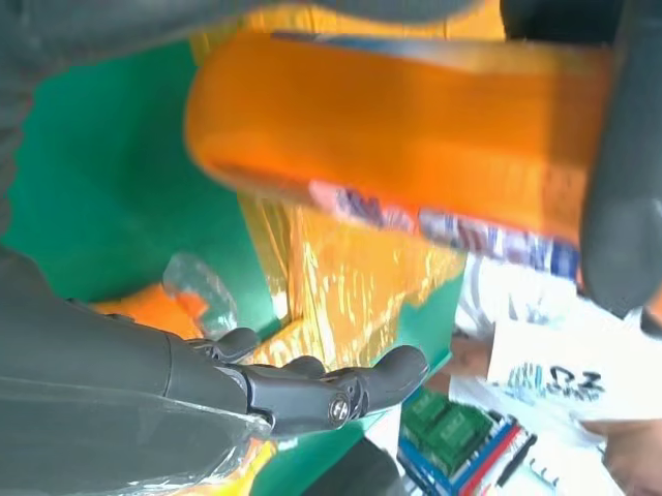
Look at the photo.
<question>From the surface at column 183, row 309, how far is the surface at column 319, row 440? Roughly is fine.</question>
<answer>Roughly 49 centimeters.</answer>
<question>What distance separates the surface at column 414, row 338 from the camera? Roughly is fine.</question>
<answer>Roughly 76 centimeters.</answer>
<question>Which of the surface at column 360, row 475 and the surface at column 153, row 277 is the camera farther from?</question>
<answer>The surface at column 360, row 475.</answer>
<question>The surface at column 159, row 316 is how far from the surface at column 414, row 338? Roughly is fine.</question>
<answer>Roughly 56 centimeters.</answer>
<question>Is it more than 60 centimeters from the camera to the surface at column 159, row 316? Yes or no?</question>
<answer>No.</answer>
